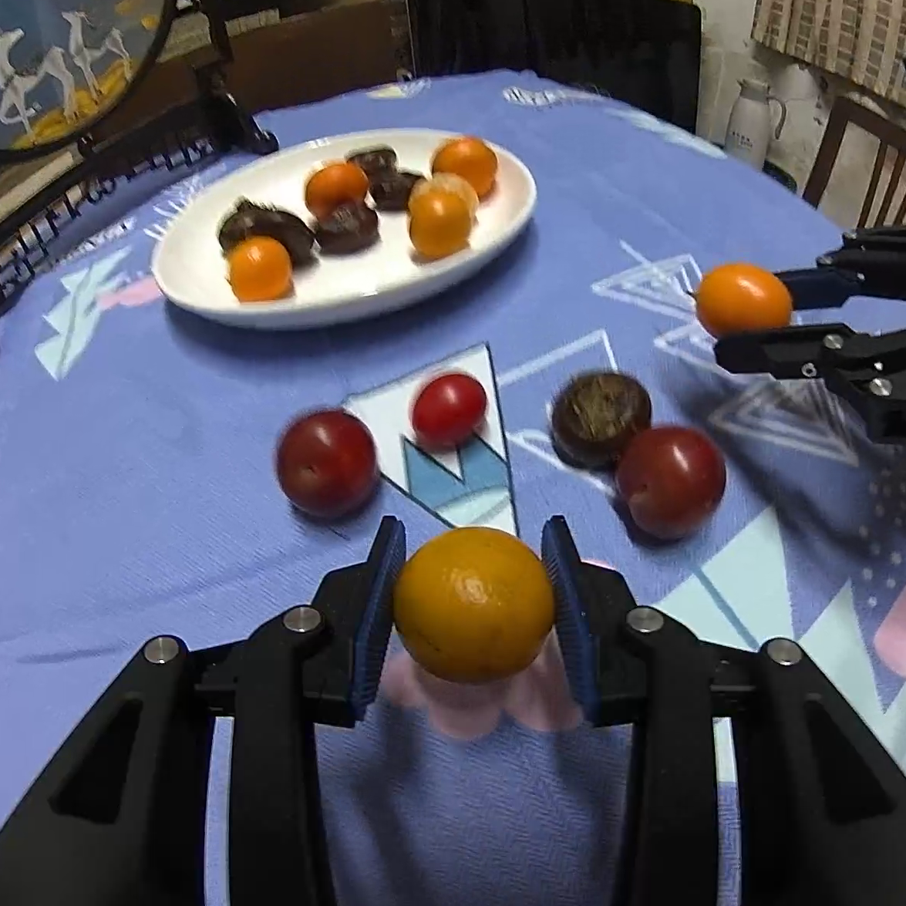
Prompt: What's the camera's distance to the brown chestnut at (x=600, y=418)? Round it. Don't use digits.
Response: seventeen centimetres

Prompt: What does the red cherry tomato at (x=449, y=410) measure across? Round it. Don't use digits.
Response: three centimetres

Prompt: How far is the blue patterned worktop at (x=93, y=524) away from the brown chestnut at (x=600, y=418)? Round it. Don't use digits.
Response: twenty-three centimetres

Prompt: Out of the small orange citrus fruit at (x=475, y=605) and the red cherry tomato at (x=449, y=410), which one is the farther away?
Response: the red cherry tomato

